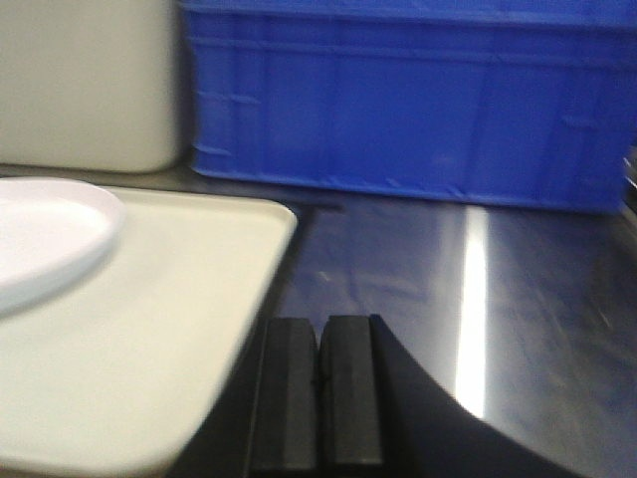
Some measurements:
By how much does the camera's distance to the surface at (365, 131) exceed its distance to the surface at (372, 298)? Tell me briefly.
Estimated 12.8 centimeters.
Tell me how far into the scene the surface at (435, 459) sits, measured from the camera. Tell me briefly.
Close to 6.2 centimeters.
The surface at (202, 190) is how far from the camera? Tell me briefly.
Depth: 46.8 centimeters.
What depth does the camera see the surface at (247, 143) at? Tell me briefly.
Looks like 47.2 centimeters.
